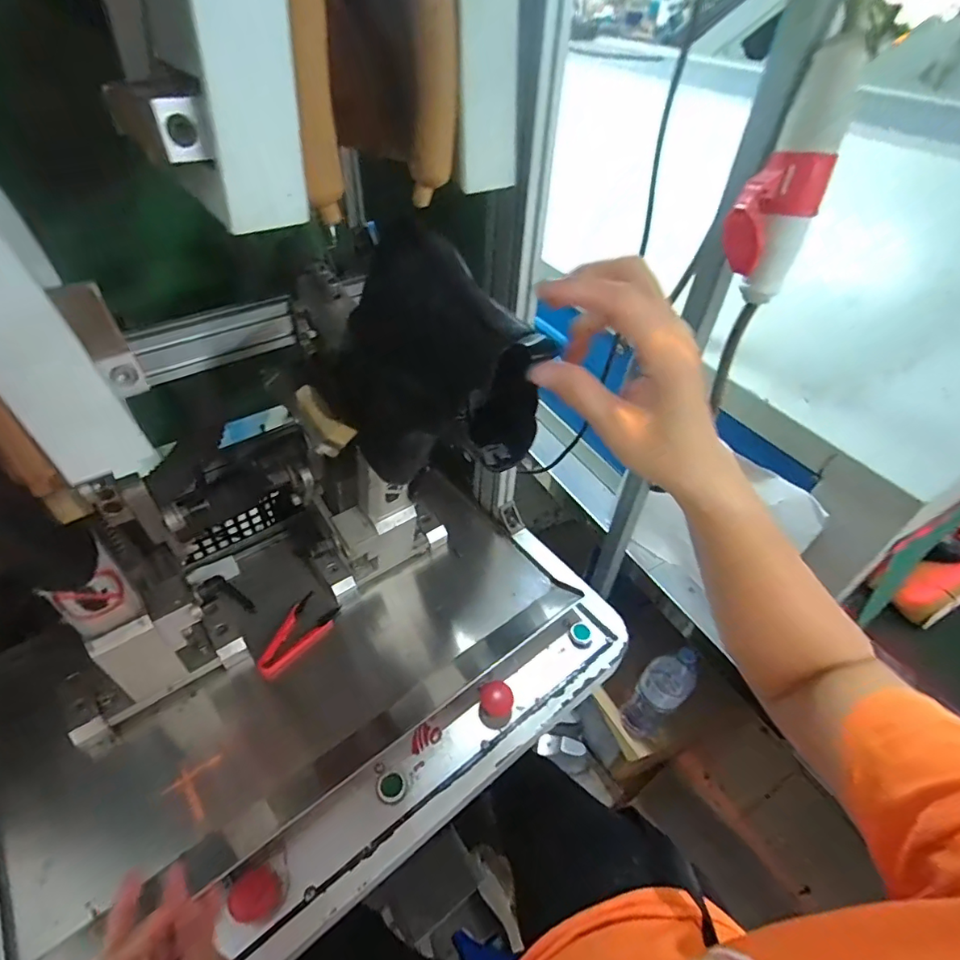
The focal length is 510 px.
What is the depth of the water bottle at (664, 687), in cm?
109.4
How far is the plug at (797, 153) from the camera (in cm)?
45.3
